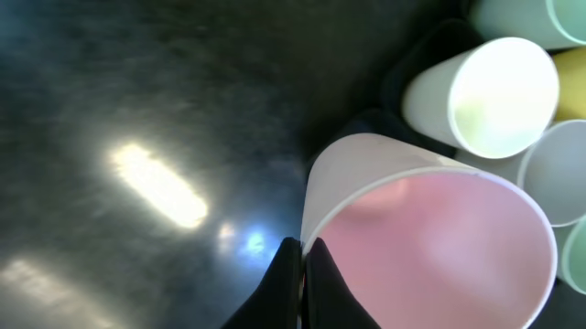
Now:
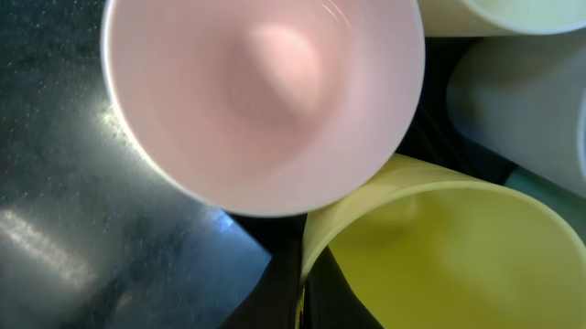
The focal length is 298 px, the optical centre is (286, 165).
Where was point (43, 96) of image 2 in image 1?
[231, 181]
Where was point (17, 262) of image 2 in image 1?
[209, 281]
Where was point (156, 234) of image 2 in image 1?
hidden
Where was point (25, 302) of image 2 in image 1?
[210, 307]
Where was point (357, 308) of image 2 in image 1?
on the gripper
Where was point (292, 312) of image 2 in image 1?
on the gripper
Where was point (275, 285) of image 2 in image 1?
on the gripper
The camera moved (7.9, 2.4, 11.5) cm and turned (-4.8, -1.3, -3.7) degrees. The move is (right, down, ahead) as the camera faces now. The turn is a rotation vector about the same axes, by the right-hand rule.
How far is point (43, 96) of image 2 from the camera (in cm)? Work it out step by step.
In image 1: (231, 181)
Lens distortion: small
Corrected for the turn = (231, 181) rotated by (4.8, 1.3, 3.7) degrees = (238, 153)
Disparity in x = 238 - 43 = 195 px
Pixels from centre = 238 - 286 = -48 px
Depth = (focal length × move right - pixels from centre × move ahead) / disparity = (298 × 7.9 - (-48) × 11.5) / 195 = (2354.2 - (-552)) / 195 = 2906.2 / 195 = 14.9 cm
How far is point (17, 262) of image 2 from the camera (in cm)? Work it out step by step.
In image 1: (209, 281)
Lens distortion: small
Corrected for the turn = (209, 281) rotated by (4.8, 1.3, 3.7) degrees = (212, 248)
Disparity in x = 212 - 17 = 195 px
Pixels from centre = 212 - 286 = -74 px
Depth = (focal length × move right - pixels from centre × move ahead) / disparity = (298 × 7.9 - (-74) × 11.5) / 195 = (2354.2 - (-851)) / 195 = 3205.2 / 195 = 16.4 cm
